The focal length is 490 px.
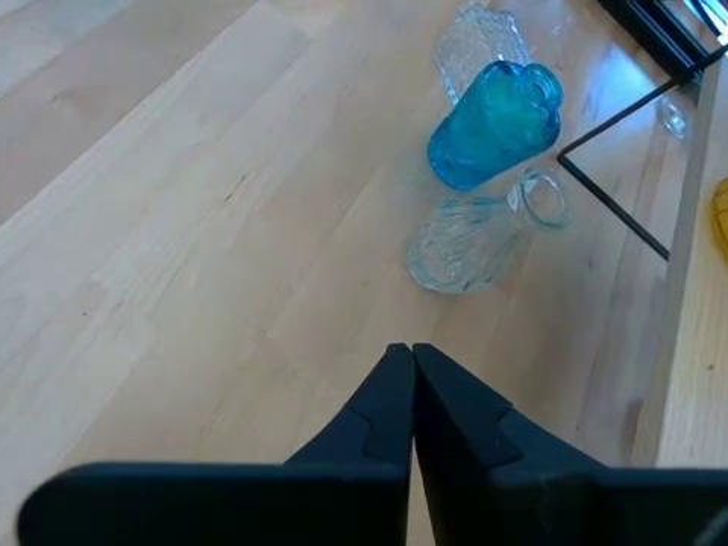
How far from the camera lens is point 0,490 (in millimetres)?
211

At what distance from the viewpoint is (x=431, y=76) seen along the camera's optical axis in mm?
410

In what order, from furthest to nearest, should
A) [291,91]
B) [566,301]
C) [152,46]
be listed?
[566,301] → [291,91] → [152,46]

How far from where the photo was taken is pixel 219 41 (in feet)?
1.077

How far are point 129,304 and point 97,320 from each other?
0.017 metres

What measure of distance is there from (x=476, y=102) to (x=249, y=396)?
233 millimetres

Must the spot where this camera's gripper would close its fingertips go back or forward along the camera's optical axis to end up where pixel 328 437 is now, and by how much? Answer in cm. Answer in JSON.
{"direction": "back", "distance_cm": 4.5}

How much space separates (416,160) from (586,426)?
243 millimetres

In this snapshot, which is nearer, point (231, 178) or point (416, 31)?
point (231, 178)

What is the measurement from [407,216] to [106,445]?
0.766ft

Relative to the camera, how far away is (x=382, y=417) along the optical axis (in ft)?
0.228

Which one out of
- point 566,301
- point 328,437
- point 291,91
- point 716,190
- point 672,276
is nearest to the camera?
point 328,437

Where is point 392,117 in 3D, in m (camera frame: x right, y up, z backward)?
(0.021, 0.119, -0.377)

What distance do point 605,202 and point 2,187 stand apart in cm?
46.7

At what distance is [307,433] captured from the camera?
0.913ft

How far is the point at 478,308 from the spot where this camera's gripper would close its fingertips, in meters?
0.261

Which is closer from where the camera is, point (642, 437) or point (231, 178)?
point (642, 437)

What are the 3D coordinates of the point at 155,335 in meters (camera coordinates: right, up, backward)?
(-0.110, -0.033, -0.258)

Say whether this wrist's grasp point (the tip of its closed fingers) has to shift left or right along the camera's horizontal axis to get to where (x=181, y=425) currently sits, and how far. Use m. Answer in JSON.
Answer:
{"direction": "left", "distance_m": 0.104}

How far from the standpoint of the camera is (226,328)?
0.276 m

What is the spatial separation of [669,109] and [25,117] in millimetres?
626

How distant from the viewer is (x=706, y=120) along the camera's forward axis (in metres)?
0.303

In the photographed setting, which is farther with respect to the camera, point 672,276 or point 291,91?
point 291,91

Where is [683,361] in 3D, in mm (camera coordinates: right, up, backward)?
(141, -39, -215)

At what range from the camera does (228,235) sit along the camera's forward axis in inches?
11.48

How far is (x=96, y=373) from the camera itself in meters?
0.241

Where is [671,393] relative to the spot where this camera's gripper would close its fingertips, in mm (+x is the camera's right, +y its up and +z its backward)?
(120, -31, -96)
